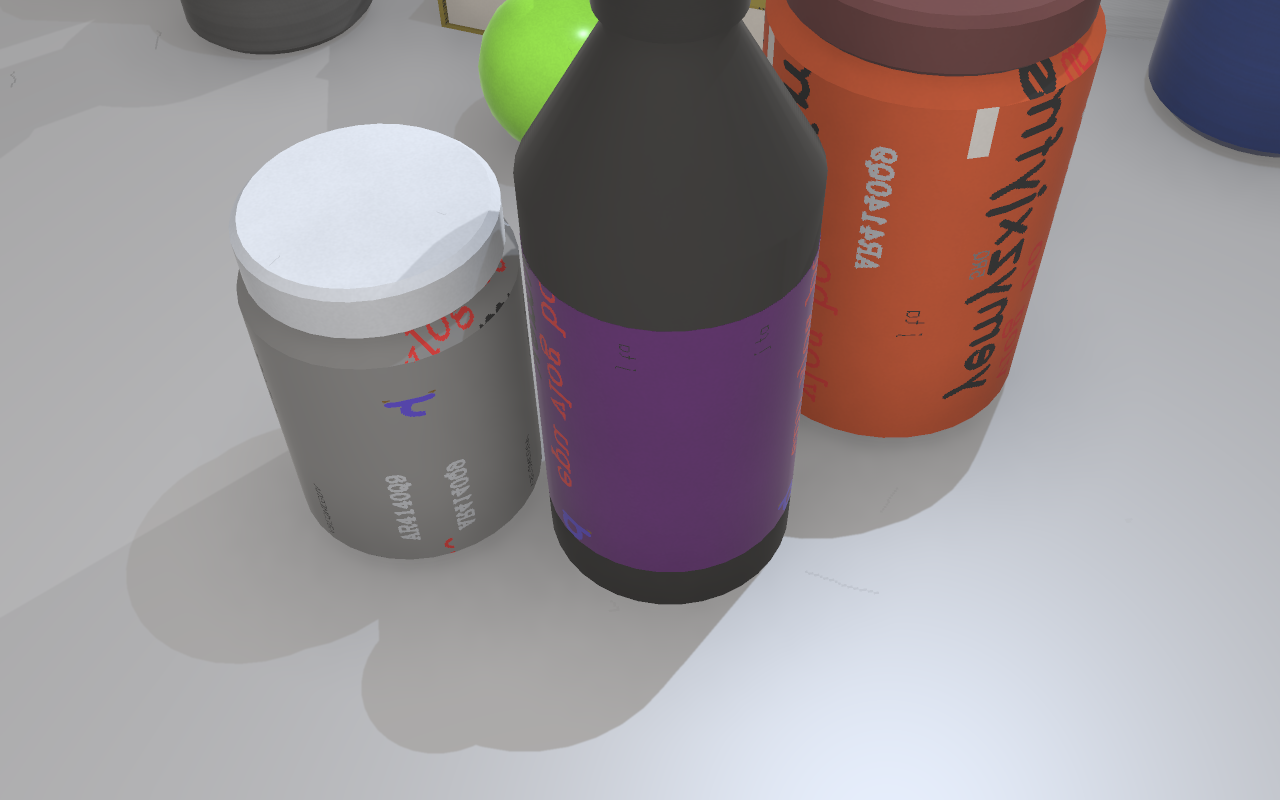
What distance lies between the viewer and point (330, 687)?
12.78 inches

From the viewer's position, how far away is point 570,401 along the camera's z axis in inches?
11.53

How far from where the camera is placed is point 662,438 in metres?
0.288

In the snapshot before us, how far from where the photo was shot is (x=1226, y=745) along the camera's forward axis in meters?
0.311

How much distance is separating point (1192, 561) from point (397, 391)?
21.2 cm

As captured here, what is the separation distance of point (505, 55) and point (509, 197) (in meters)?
0.048

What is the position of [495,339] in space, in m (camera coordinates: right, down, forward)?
(-0.034, -0.014, 0.303)

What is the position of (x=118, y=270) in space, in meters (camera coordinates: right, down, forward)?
(-0.170, -0.042, 0.427)

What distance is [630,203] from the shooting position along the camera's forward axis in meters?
0.248

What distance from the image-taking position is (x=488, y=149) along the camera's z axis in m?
0.466

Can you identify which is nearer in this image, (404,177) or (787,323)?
(787,323)

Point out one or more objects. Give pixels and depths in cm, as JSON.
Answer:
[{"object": "jar", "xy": [391, 336], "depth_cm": 28.8}]

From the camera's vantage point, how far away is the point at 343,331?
0.283 meters

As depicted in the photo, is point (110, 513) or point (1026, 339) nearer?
point (110, 513)

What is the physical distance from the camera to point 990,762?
30.9cm

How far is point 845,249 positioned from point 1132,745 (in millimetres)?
137

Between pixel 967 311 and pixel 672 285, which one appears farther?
pixel 967 311

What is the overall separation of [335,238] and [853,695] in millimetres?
164
